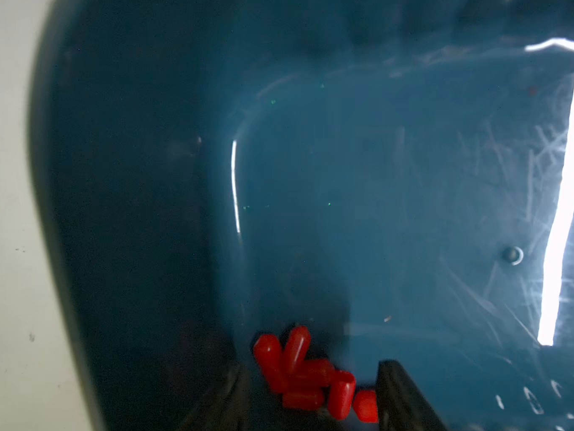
the point at (488,163) to the point at (485,42) straight line (cm): 3.7
the point at (399,346) vs the point at (425,22) farther: point at (399,346)
depth of the point at (367,114) (cm): 10.0
camera-to-point at (485,42) distance (cm): 8.5
camera depth of the point at (524,317) (cm): 9.9
the point at (372,77) depth (cm): 9.7
distance camera to the point at (488,163) (cm): 9.3
